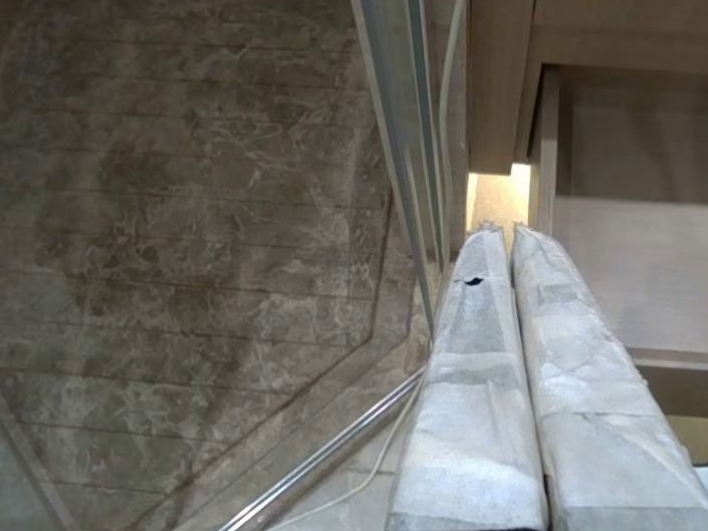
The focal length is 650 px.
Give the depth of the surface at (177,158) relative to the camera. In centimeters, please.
106.3 cm
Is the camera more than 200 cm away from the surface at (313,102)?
no
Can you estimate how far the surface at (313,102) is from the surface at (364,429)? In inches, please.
20.6 in
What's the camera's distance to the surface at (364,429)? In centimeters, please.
86.6 cm
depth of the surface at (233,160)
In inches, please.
41.3 in
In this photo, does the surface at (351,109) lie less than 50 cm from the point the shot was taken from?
no
